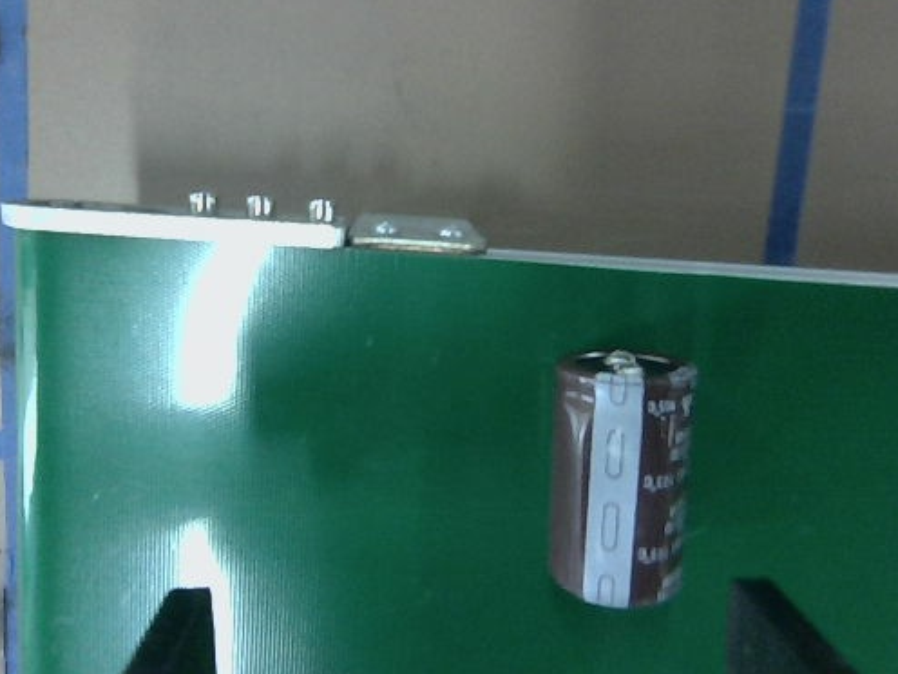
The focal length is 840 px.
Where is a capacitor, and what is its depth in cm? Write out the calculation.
Pixel: (623, 403)
Edges: (608, 605), (628, 352)
Span in the image = sqrt((628 - 608)^2 + (605 - 352)^2) = 254 px
Physical span: about 6.1 cm
Depth = focal length * physical span / span in the image = 840 * 6.1 / 254 = 20.2 cm
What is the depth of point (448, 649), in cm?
21.5
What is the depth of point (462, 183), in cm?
26.2
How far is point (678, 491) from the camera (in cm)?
20.1
